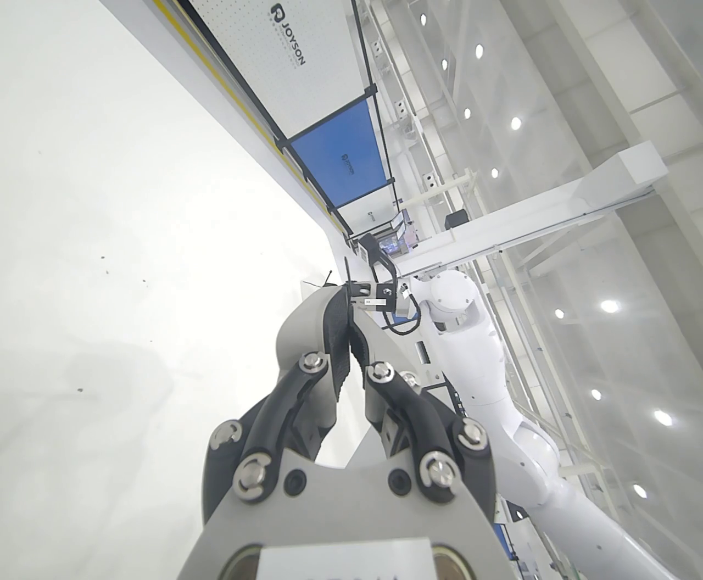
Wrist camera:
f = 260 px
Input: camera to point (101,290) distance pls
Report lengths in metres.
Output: 0.17 metres.
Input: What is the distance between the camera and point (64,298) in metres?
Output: 0.15 metres.
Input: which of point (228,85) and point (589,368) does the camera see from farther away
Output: Point (589,368).
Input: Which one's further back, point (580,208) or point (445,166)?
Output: Point (445,166).
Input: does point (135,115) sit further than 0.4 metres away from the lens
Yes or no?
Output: No.
